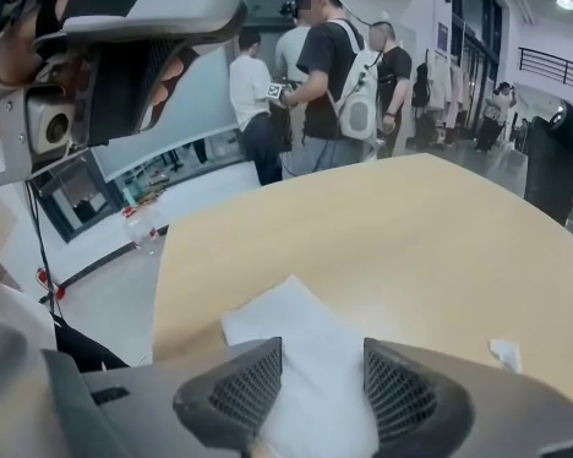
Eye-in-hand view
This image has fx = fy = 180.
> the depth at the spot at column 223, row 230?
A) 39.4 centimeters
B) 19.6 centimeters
A) 39.4 centimeters
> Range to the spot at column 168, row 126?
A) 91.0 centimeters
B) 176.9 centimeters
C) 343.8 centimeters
B) 176.9 centimeters
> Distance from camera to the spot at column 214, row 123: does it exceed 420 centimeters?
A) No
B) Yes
A) No
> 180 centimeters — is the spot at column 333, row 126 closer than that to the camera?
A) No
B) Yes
B) Yes
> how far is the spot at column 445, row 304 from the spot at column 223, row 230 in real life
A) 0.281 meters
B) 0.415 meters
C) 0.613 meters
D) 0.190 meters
B) 0.415 meters
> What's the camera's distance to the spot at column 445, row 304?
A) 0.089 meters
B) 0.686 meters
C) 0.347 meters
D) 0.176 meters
D) 0.176 meters
